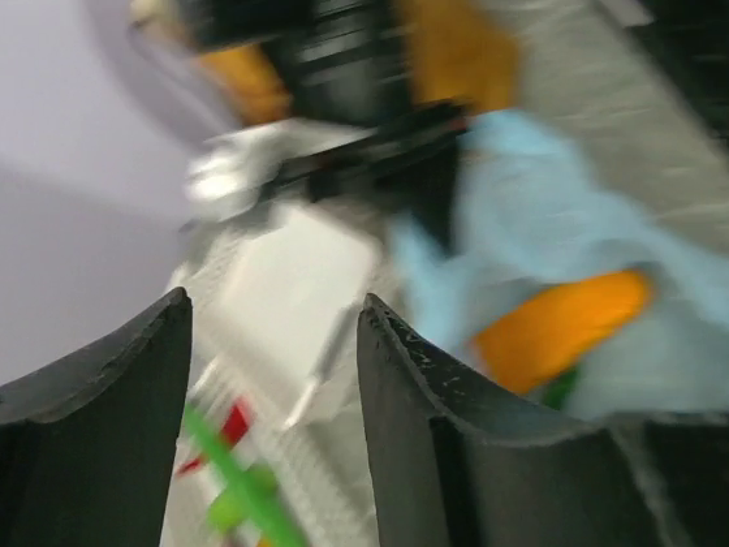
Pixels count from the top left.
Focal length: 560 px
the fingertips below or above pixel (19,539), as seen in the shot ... Above.
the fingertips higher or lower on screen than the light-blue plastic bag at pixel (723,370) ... Higher.
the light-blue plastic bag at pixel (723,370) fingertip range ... 38.4cm.
